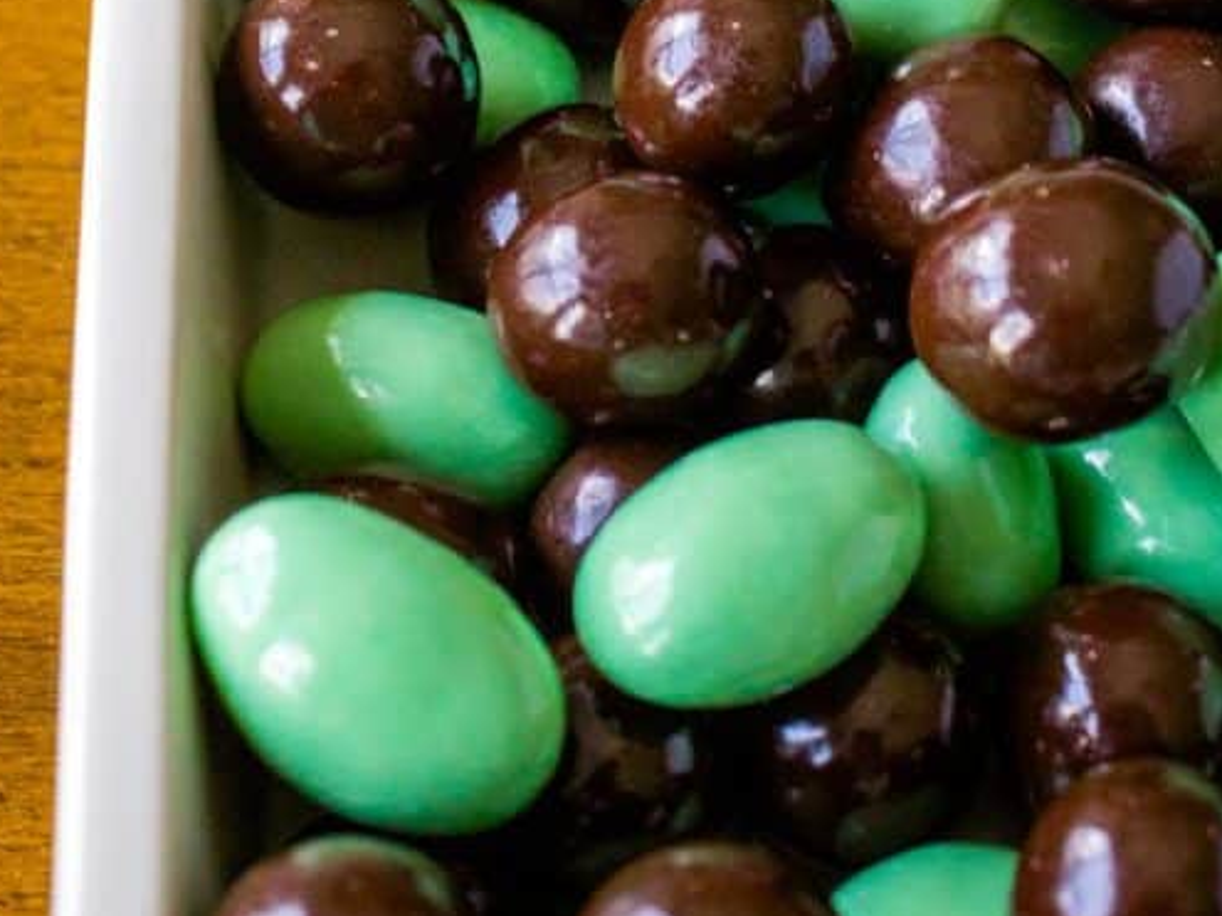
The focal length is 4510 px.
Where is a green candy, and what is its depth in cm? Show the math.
Pixel: (376, 667)
Opposite edges: (211, 539), (536, 791)
Size in the image = √((536 − 211)² + (791 − 539)²) = 411 px
Actual size ≈ 2.8 cm
Distance = focal length × actual size / size in the image = 4510 × 2.8 / 411 = 30.7 cm
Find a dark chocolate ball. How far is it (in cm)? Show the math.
Pixel: (1065, 302)
Opposite edges: (914, 339), (1215, 262)
Size in the image = √((1215 − 914)² + (339 − 262)²) = 311 px
Actual size ≈ 2.1 cm
Distance = focal length × actual size / size in the image = 4510 × 2.1 / 311 = 30.5 cm
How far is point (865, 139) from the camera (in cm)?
32.9
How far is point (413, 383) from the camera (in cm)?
32.5
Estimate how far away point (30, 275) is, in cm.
36.3
